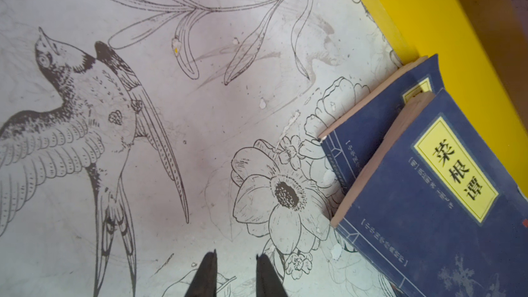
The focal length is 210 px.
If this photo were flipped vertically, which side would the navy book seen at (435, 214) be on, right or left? right
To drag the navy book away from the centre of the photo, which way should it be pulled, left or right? right
